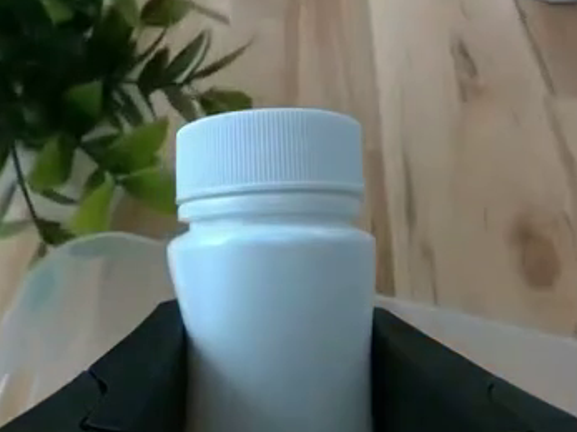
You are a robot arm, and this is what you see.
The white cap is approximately 0.013 metres in width.
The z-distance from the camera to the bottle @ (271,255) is 0.088 metres.
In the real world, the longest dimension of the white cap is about 0.033 metres.
